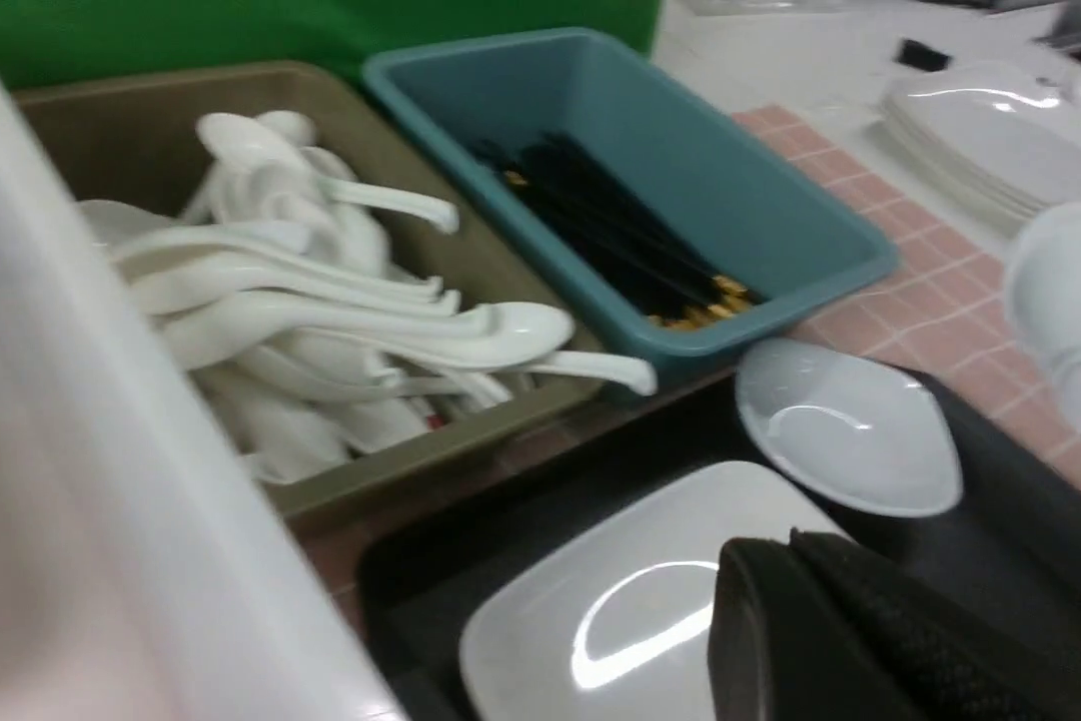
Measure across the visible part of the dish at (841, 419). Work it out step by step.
Real size ≈ 13.1 cm
Edge pixels: (736, 392), (959, 467)
Apparent size = √((959 − 736)² + (467 − 392)²) = 235 px
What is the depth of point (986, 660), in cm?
8.9
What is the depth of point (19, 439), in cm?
44.5
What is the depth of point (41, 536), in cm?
41.3
